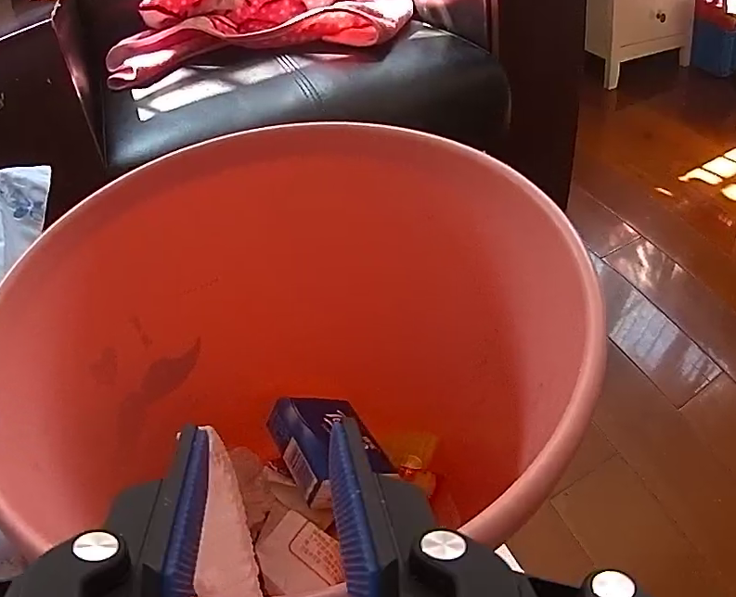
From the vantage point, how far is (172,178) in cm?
25.6

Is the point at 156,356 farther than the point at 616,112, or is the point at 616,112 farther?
the point at 616,112

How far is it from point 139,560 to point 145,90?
77.7 cm

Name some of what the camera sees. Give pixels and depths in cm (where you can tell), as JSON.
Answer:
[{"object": "tissue pack", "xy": [307, 423], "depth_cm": 32.5}, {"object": "basin", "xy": [572, 256], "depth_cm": 18.2}, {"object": "foam strip", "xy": [224, 515]}]

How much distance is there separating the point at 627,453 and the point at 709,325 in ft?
0.989

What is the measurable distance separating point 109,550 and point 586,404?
11.5 cm

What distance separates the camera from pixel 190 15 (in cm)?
76.9

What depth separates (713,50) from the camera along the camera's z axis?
4.889 ft

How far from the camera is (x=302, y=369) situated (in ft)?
1.133

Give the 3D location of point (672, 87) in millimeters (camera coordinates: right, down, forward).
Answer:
(940, -612, 1463)

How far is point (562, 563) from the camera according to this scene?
579mm

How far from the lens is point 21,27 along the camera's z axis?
48.6cm

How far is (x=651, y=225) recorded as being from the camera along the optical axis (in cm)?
99.5

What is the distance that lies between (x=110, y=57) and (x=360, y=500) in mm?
881

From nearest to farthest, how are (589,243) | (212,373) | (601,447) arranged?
(212,373) → (601,447) → (589,243)

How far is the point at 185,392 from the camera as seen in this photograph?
0.314 metres

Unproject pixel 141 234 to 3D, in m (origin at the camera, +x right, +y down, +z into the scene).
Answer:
(-0.106, -0.031, 0.255)

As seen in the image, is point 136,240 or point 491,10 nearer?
point 136,240
